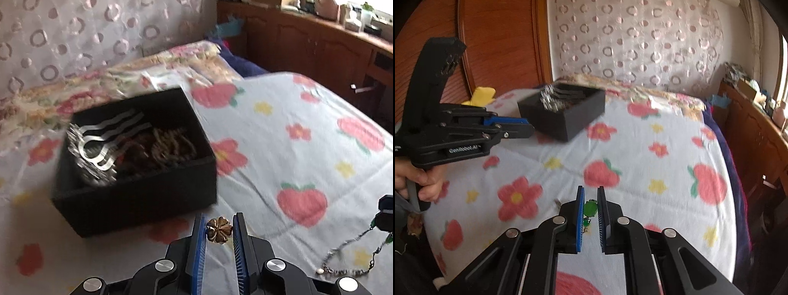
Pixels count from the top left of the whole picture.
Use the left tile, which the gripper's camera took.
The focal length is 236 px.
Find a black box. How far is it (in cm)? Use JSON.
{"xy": [128, 204], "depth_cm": 16.2}
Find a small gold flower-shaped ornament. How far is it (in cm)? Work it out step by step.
Location: (219, 229)
Opposite edges: (219, 216), (219, 243)
Span in pixels = 243 - 216 = 27 px
Real span ≈ 1.5 cm
Depth = focal length × real span / span in pixels = 236 × 1.5 / 27 = 13.1 cm
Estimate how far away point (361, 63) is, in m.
1.025
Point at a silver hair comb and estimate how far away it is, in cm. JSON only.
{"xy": [98, 140], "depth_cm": 21.2}
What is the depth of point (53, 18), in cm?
118.7
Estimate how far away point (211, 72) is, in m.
1.028
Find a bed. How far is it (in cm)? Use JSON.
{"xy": [296, 139], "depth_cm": 27.3}
